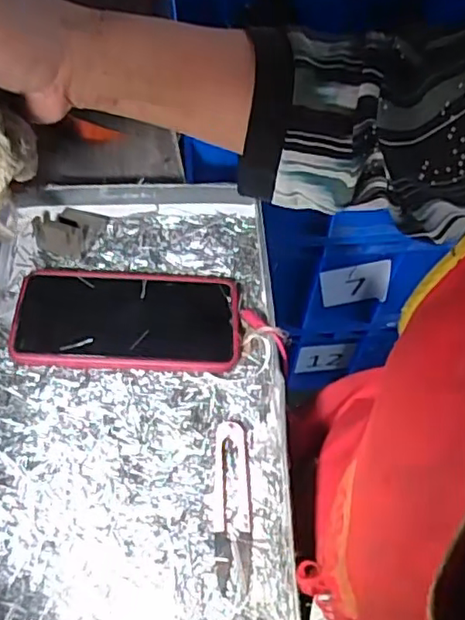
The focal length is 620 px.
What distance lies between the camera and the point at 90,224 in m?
0.507

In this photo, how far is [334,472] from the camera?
43.0 centimetres

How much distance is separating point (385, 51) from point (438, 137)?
2.74 inches

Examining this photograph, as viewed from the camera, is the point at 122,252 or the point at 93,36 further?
the point at 122,252

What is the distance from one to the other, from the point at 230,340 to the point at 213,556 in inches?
5.60

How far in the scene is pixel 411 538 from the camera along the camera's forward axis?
0.271 meters

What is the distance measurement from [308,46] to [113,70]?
109mm

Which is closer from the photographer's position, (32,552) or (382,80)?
(382,80)

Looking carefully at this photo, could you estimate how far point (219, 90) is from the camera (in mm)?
316

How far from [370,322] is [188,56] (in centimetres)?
74.2

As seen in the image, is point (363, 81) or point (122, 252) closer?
point (363, 81)

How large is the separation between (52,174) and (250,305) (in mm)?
219

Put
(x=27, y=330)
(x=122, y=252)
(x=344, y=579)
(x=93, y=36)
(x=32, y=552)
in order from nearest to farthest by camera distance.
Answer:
(x=93, y=36)
(x=344, y=579)
(x=32, y=552)
(x=27, y=330)
(x=122, y=252)

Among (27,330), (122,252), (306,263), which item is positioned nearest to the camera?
(27,330)

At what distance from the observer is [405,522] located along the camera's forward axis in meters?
0.276

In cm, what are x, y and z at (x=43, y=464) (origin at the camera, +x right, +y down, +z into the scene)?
(-11.8, 9.5, 38.8)

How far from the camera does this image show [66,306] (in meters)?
0.451

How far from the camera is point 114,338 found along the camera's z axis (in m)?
0.438

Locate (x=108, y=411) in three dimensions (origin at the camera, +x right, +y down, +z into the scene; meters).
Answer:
(-0.084, 0.068, 0.417)

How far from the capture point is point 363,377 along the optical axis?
1.622ft

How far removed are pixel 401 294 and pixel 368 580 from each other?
0.695m

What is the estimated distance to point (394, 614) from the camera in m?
0.281

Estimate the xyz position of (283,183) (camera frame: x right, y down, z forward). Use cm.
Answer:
(3.1, -7.7, 37.1)
